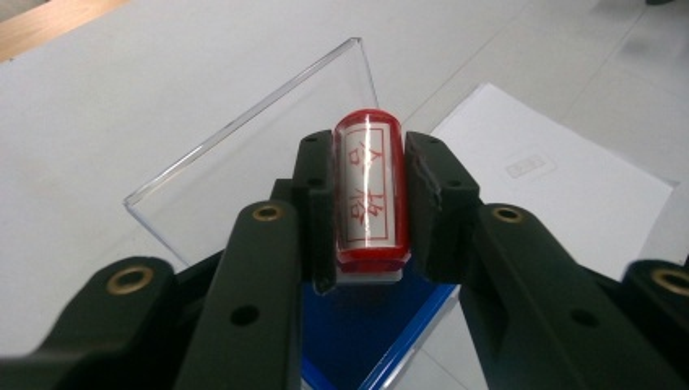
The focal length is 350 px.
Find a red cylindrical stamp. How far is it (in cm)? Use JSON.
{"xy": [371, 231], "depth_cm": 10.2}
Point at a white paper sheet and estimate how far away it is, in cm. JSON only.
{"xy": [541, 169], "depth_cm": 25.1}
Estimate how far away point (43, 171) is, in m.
0.248
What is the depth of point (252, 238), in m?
0.071
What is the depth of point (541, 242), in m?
0.070
